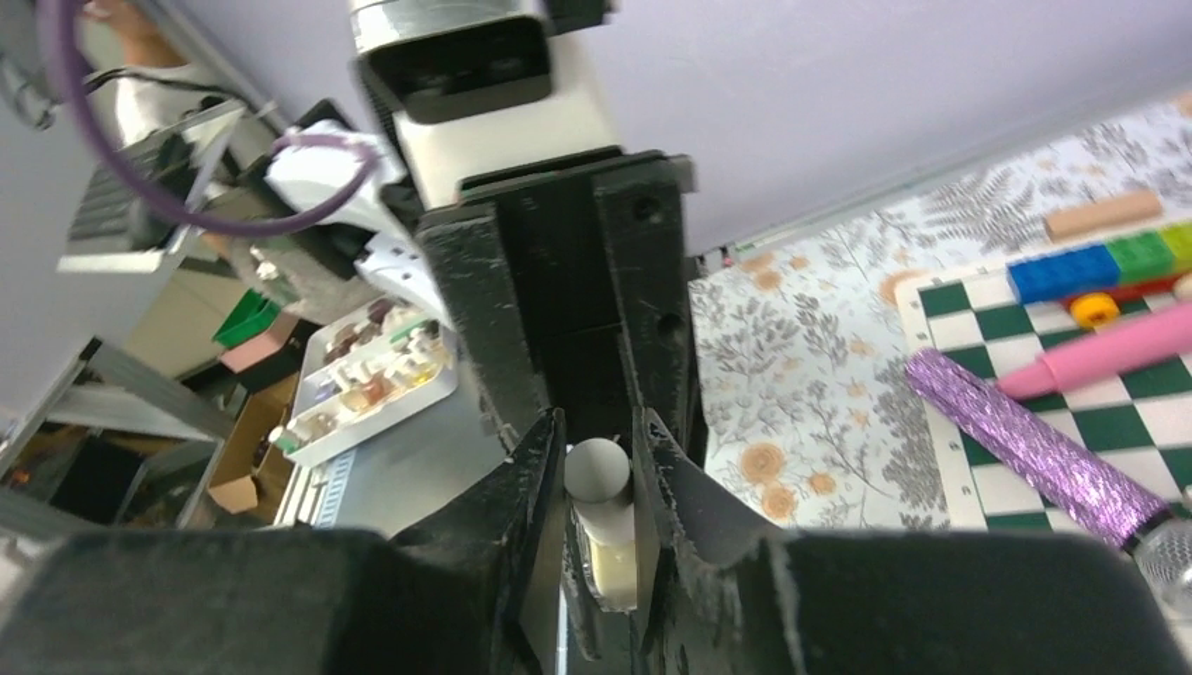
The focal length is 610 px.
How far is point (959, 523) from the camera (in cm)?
43.4
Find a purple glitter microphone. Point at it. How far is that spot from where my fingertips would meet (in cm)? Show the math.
Where the fingertips would meet: pixel (598, 419), depth ≈ 14.9 cm
Purple glitter microphone: pixel (1106, 502), depth ≈ 36.6 cm
Forward = object depth - fingertip depth = 36.6 - 14.9 = 21.7 cm
Right of the fingertips ≈ 30.9 cm
Down from the fingertips ≈ 7.8 cm
Straight-line distance = sqrt(forward^2 + right^2 + down^2) = sqrt(21.7^2 + 30.9^2 + 7.8^2) = 38.6 cm
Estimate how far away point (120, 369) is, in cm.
198.1
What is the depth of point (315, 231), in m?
0.482
